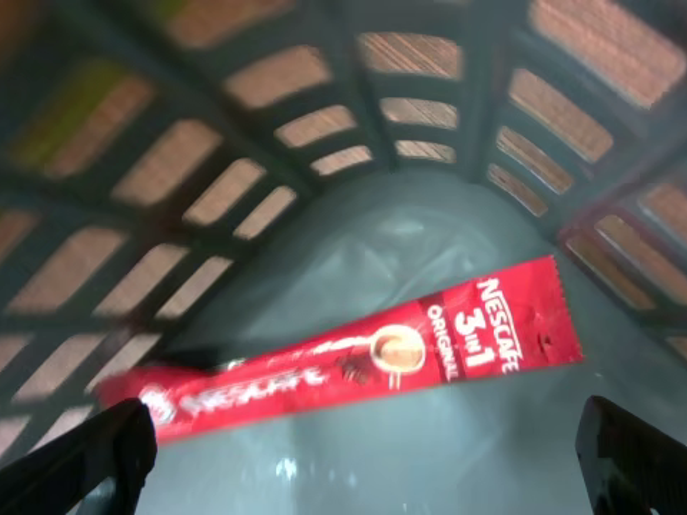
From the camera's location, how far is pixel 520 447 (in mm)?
144

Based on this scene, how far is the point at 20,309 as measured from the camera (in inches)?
4.17

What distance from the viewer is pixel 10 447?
0.474 feet

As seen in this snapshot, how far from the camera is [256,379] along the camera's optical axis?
0.510 feet

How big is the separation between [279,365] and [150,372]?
4.5 cm

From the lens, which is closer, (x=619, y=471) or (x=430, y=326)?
(x=619, y=471)

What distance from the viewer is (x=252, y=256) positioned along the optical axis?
161 mm

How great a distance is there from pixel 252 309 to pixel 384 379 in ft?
0.170

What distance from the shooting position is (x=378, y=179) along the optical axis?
15.4 cm

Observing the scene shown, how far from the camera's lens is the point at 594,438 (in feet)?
0.281

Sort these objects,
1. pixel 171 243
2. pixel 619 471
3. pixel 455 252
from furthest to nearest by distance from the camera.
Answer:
pixel 455 252, pixel 171 243, pixel 619 471

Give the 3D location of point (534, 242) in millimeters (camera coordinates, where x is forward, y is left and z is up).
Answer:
(139, -58, 5)

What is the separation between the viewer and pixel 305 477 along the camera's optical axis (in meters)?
0.162

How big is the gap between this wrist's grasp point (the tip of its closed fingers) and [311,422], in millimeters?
72

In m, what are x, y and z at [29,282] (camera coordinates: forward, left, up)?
(0.102, 0.067, -0.005)

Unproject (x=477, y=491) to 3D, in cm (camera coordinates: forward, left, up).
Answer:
(14.8, -4.4, -7.6)

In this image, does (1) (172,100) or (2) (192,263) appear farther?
(2) (192,263)

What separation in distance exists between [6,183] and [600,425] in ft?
0.371

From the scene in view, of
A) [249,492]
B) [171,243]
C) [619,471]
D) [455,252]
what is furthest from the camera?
[249,492]

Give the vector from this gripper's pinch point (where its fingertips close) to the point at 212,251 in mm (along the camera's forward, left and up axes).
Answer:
(47, 43, 36)

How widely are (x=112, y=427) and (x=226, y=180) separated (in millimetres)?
63

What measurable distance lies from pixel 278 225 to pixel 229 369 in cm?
5.1

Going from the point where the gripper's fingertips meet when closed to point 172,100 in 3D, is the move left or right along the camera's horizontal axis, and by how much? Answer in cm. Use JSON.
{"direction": "left", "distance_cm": 3.5}

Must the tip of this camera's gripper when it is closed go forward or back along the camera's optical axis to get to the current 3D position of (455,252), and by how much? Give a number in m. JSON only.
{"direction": "forward", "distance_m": 0.052}

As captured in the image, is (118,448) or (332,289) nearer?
(118,448)

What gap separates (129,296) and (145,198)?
38mm

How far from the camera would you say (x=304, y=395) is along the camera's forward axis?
6.11 inches
